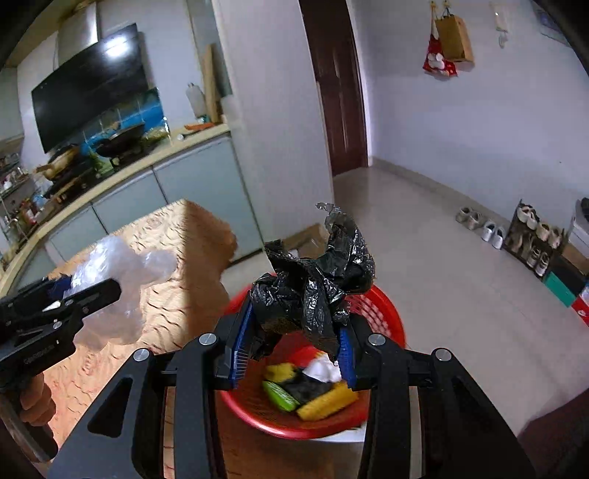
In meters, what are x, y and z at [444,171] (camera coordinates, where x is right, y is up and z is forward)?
(1.180, 0.548, 1.413)

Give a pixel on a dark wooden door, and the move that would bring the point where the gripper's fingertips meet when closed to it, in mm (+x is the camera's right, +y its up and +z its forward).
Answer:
(339,92), offset (397, 1315, 1480)

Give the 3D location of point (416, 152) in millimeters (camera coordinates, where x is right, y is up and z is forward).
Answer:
(1035, 747, 1580)

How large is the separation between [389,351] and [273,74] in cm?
82.8

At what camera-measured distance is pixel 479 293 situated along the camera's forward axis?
0.817 metres

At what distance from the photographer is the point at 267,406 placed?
0.740 ft

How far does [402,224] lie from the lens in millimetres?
1337

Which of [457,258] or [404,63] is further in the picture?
[404,63]

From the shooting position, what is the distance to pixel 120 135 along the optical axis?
2.502ft

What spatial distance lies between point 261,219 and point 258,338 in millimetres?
997

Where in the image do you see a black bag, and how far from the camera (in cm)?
[313,291], 9.3 cm

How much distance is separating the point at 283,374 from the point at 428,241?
4.035 ft

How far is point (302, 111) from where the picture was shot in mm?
736

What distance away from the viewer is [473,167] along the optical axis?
1151 millimetres

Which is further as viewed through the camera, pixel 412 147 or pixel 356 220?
pixel 412 147

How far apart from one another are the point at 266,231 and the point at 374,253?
599 millimetres

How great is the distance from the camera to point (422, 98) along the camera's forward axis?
1238 millimetres

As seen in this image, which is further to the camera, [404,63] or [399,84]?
[399,84]

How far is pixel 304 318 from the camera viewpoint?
90 millimetres

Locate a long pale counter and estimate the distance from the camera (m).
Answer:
(161, 153), 0.805 m

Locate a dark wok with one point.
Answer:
[122,142]

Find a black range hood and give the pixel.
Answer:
(88, 81)

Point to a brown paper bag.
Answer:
(455, 39)
